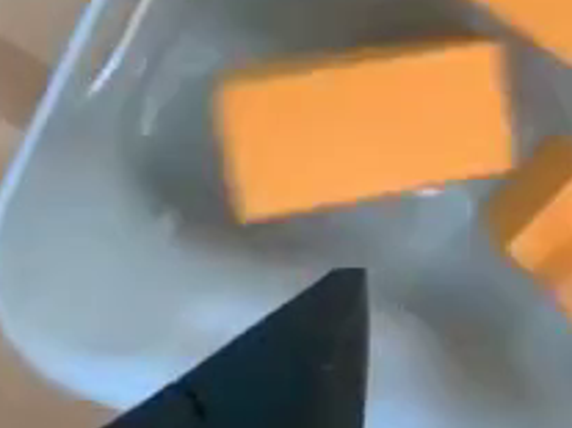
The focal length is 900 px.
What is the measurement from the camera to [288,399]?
2.97 inches

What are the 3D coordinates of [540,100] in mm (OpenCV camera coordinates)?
(67, -30, 228)

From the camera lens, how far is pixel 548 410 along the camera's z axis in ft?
0.841

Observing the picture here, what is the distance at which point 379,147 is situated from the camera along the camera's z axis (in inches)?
7.45

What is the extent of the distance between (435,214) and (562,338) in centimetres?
5.4

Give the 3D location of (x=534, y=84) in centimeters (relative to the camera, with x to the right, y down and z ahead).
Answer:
(6.5, -3.4, 22.7)

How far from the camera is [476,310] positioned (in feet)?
0.812

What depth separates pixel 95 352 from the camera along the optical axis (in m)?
0.163

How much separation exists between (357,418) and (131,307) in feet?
0.308

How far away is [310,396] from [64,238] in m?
0.109

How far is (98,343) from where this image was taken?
0.165 m

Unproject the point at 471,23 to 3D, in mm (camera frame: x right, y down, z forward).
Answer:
(47, -48, 222)

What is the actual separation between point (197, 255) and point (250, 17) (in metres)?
0.063

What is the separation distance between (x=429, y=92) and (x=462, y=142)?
0.043ft

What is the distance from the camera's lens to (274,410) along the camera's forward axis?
7.3cm

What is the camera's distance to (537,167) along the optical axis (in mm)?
214

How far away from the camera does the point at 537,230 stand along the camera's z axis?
199 mm
